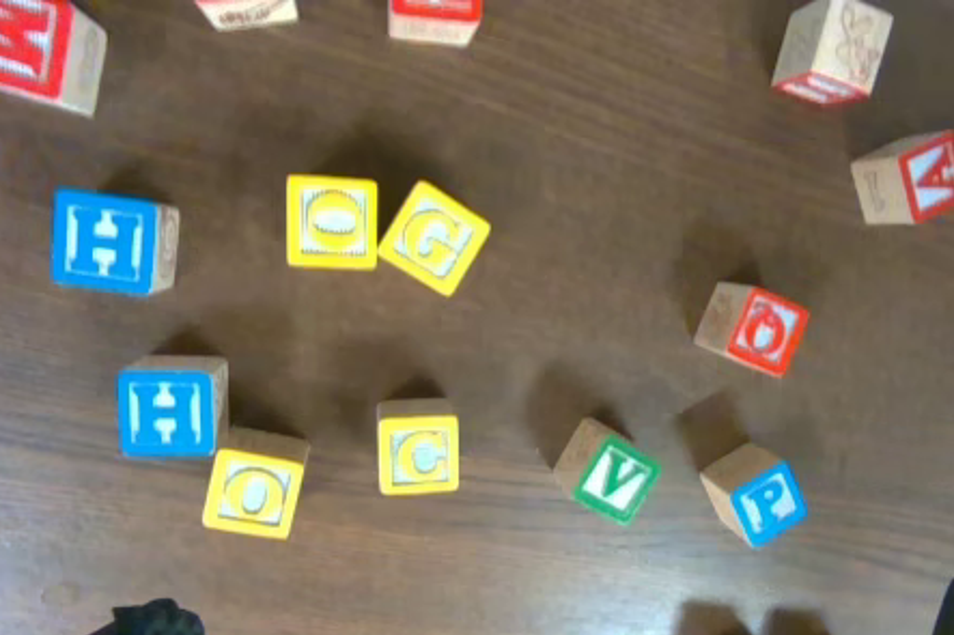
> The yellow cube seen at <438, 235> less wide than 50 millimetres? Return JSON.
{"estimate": true}
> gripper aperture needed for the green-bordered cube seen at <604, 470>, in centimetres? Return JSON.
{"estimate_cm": 3.8}
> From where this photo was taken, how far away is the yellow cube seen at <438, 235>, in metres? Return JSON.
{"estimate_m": 0.252}
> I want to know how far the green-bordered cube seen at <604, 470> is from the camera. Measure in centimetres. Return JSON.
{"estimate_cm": 28.7}
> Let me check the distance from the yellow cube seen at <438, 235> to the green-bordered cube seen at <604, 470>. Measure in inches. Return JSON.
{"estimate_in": 4.5}
